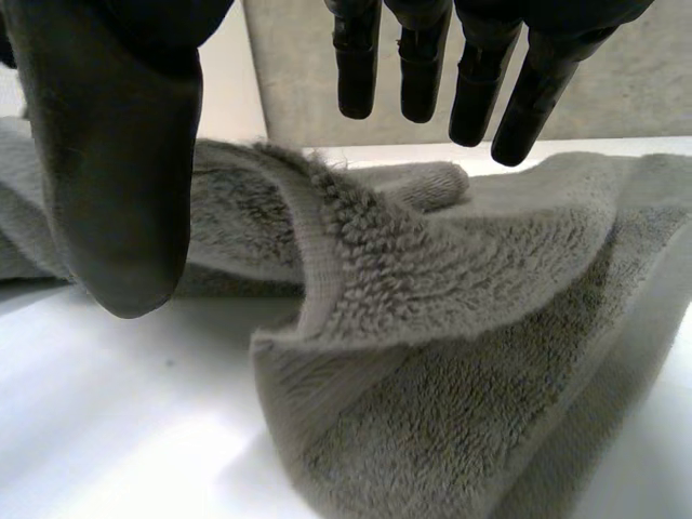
In this image, the depth of the spot at pixel (391, 97) is roughly seven hundred sixty-two millimetres.
The camera is separated from the spot at pixel (443, 121) by seven hundred nineteen millimetres.
How much farther the spot at pixel (270, 84) is than the spot at pixel (601, 108) from the camera: three hundred thirty-four millimetres.
In this image, the depth of the spot at pixel (269, 107) is roughly nine hundred forty-three millimetres.
The spot at pixel (344, 140) sits eight hundred fifty-eight millimetres from the camera.
The distance of the spot at pixel (443, 121) from the spot at pixel (344, 140) is about two hundred eighteen millimetres.
The spot at pixel (662, 77) lies at roughly five hundred thirty-three millimetres from the camera.
A string stretched from the spot at pixel (662, 77) to the spot at pixel (270, 84) would measure six hundred ninety-two millimetres.
